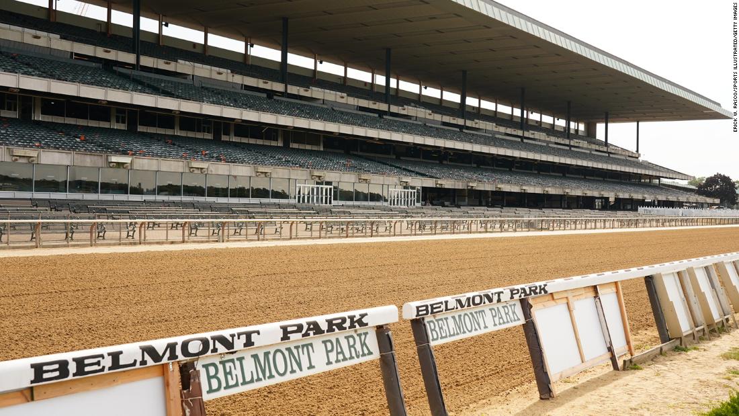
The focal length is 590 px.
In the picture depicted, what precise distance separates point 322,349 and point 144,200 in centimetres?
2729

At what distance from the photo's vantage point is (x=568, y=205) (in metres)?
66.9

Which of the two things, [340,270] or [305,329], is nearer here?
[305,329]

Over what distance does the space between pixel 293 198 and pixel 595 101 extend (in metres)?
48.7

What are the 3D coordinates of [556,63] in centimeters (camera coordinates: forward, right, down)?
(5238, 1664, -1285)

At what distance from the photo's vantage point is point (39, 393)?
249cm

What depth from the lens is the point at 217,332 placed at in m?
3.14

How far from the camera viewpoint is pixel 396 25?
42.9 metres

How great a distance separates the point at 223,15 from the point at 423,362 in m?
42.6

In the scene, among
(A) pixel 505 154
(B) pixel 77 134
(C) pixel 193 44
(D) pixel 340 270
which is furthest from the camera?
(A) pixel 505 154

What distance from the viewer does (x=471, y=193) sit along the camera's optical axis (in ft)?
177

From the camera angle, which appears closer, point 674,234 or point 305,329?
point 305,329

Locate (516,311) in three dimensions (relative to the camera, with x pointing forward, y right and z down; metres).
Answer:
(5.06, 1.27, 0.89)

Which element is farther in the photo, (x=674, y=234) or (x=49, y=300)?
(x=674, y=234)

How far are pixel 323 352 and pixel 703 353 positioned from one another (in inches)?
199

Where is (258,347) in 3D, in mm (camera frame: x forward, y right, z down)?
(3281, -616, 779)

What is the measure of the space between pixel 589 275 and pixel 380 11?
120 feet

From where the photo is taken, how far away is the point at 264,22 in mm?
43844

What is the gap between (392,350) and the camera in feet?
12.7

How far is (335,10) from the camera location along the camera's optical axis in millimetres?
39938

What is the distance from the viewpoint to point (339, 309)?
26.9 ft

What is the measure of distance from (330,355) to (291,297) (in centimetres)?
561

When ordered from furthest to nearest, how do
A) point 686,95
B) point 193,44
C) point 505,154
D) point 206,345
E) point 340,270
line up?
point 686,95 > point 505,154 > point 193,44 > point 340,270 > point 206,345
